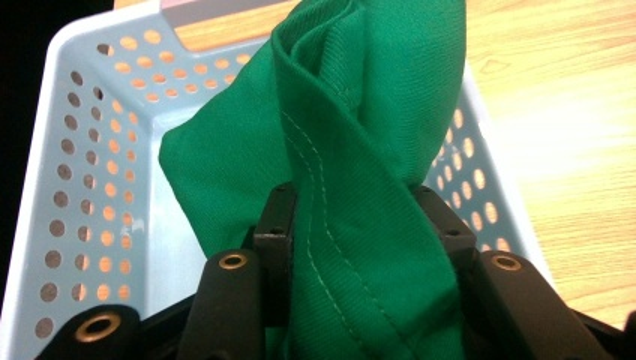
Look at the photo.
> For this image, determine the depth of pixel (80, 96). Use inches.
7.5in.
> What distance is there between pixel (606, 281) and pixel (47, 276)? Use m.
Roughly 0.289m.
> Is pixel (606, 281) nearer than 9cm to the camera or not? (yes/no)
no
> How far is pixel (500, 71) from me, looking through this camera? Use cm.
The camera is 23.3cm from pixel (500, 71).
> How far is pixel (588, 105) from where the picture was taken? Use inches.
The camera is 8.5in from pixel (588, 105).
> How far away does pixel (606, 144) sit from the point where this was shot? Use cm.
20.6cm from the camera.
